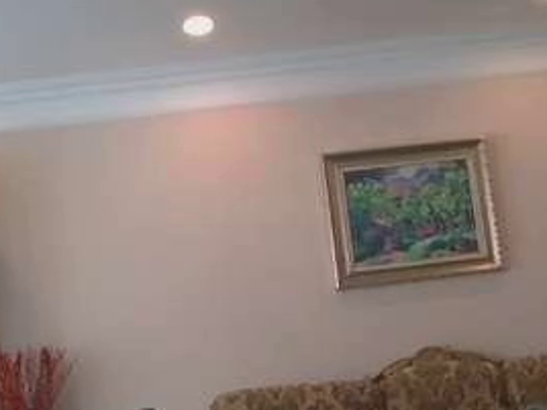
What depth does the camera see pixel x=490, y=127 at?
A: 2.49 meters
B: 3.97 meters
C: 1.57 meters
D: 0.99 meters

B

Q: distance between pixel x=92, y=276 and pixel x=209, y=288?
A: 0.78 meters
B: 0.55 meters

B

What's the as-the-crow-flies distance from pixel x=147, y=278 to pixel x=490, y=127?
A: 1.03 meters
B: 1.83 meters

B

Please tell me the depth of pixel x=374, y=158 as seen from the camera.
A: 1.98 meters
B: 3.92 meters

B

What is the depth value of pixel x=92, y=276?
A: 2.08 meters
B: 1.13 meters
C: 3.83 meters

C

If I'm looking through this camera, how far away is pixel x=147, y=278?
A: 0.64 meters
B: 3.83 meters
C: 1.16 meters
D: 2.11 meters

B

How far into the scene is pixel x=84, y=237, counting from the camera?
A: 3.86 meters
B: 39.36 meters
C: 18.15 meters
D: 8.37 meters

A

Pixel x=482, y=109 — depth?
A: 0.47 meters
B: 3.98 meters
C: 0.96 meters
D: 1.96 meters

B

